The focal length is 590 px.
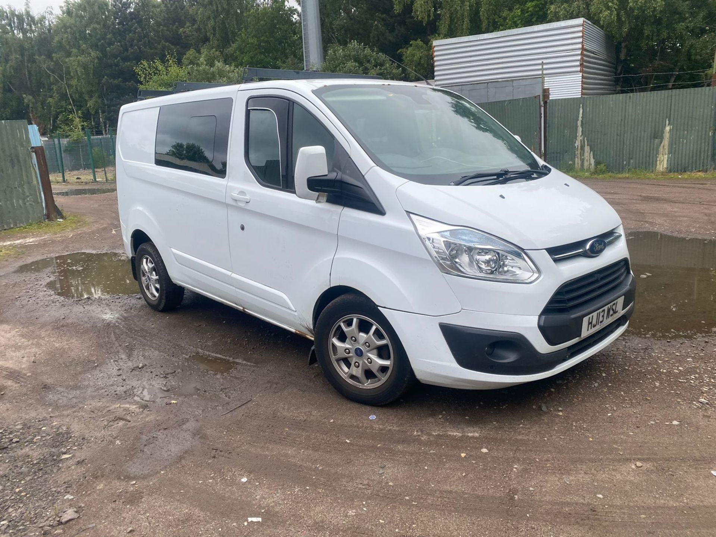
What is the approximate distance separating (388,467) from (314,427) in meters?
0.66

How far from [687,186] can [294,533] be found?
1274 cm

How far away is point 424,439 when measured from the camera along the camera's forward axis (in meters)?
3.49

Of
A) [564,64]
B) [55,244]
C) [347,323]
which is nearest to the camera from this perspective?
[347,323]

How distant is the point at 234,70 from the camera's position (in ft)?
79.2

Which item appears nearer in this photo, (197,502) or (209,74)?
(197,502)

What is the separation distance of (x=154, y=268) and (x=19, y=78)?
2466 inches

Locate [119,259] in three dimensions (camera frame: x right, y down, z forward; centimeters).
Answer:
(-367, -14, 904)

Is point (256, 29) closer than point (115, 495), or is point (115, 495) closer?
point (115, 495)

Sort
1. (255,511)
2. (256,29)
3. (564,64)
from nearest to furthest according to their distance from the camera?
(255,511) → (564,64) → (256,29)

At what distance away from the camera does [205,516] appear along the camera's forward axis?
9.57 feet

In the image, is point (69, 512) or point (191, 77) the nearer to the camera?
point (69, 512)

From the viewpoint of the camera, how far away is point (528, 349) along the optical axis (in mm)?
3307

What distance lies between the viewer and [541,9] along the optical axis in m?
28.8

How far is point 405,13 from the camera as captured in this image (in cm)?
3106

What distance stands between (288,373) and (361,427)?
3.55 feet

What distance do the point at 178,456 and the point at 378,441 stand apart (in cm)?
119

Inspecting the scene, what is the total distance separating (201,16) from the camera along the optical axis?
39.2 m

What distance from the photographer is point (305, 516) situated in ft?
9.44

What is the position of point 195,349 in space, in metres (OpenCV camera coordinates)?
(-1.43, 0.71, 5.20)

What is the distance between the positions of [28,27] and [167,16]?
18951 mm

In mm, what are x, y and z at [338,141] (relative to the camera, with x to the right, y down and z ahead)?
(-132, -840, 3895)

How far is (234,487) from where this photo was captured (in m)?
3.15
